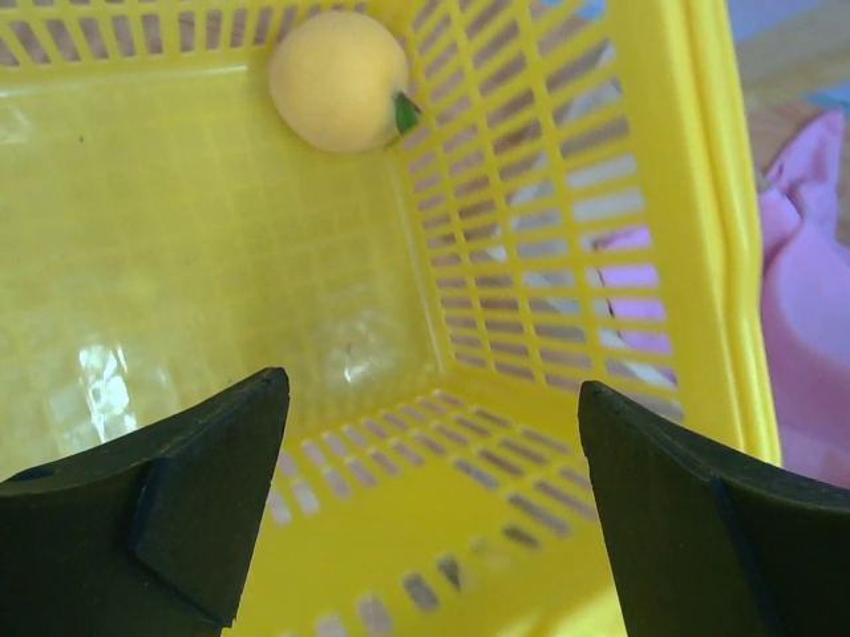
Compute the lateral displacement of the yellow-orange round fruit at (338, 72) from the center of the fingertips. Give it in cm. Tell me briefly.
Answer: About 5.8 cm to the left, I think.
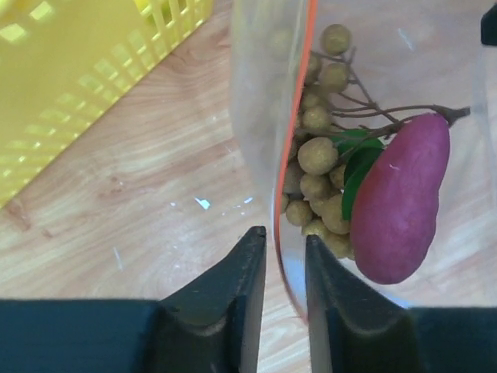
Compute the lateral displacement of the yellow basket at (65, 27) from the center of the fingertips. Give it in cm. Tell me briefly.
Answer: About 11.0 cm to the left, I think.
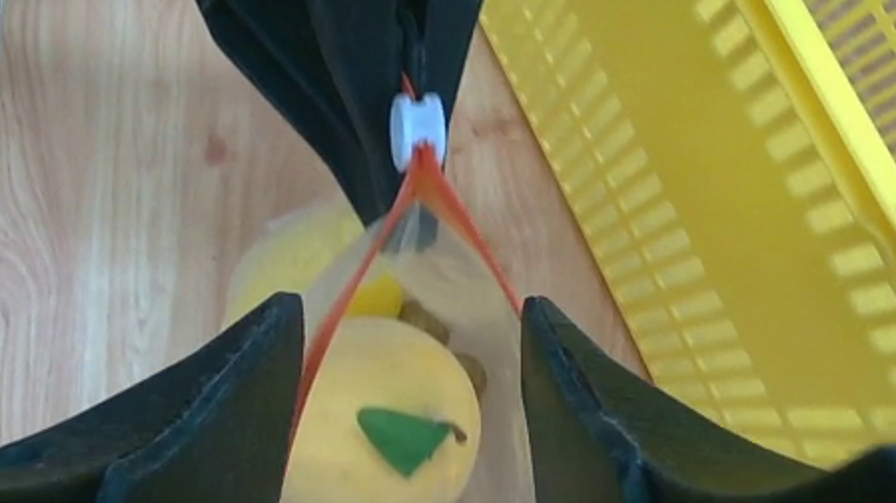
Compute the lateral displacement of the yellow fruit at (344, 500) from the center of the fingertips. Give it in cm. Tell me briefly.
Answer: About 2.3 cm to the left, I think.
